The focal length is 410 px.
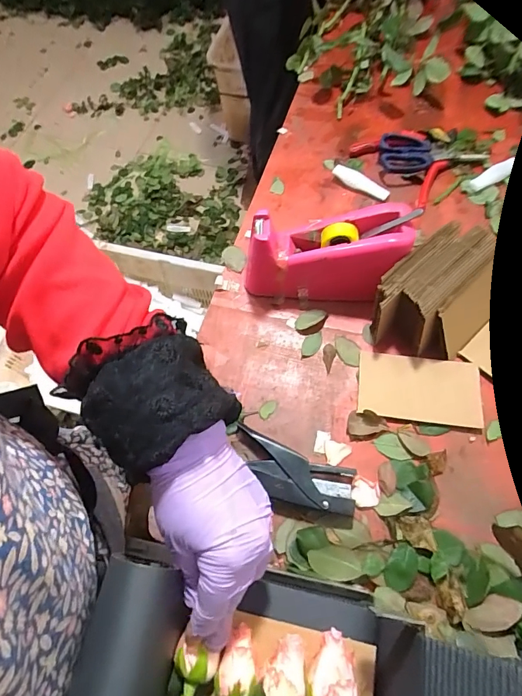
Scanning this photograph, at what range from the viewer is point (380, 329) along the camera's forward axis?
1.587ft

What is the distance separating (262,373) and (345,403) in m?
0.106

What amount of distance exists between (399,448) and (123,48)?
8.698ft

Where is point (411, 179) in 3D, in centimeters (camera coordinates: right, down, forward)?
(22.7, -25.4, 61.7)

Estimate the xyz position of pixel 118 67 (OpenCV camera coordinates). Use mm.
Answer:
(-771, -1515, 2209)

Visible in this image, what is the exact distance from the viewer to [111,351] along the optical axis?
0.848 feet

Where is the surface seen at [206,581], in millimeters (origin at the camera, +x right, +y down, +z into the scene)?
(-34, 144, 253)

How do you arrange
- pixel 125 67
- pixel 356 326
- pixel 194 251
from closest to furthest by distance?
pixel 356 326 → pixel 194 251 → pixel 125 67

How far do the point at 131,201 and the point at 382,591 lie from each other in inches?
66.48

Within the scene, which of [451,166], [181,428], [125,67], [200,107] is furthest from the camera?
[125,67]

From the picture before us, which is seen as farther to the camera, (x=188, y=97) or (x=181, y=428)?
(x=188, y=97)

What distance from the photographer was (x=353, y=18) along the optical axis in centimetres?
77.7

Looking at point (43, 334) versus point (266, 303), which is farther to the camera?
point (266, 303)

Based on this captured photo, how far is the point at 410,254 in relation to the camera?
0.462 m

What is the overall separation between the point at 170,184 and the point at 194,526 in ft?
5.679

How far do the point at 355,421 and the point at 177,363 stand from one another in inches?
10.67

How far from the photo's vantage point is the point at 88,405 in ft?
0.862

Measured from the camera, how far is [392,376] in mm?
485

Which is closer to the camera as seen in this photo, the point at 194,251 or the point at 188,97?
the point at 194,251

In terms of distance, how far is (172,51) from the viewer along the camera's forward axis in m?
2.107

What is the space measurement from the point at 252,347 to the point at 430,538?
0.284 m

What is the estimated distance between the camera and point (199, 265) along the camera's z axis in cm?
110.8

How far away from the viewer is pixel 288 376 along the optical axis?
0.502 meters
